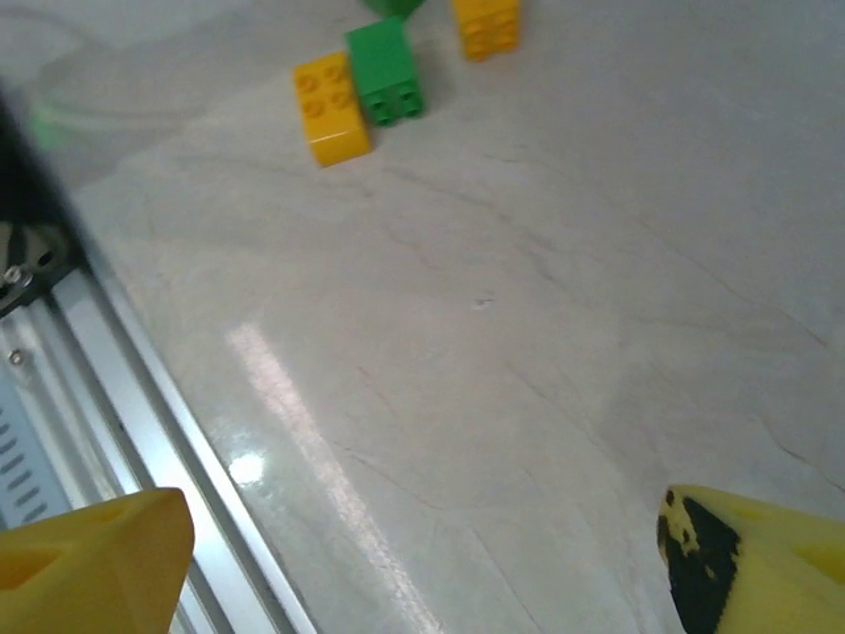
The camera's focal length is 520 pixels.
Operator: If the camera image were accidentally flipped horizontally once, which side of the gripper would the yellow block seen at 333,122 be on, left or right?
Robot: right
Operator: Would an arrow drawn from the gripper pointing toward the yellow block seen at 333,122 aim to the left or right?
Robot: left
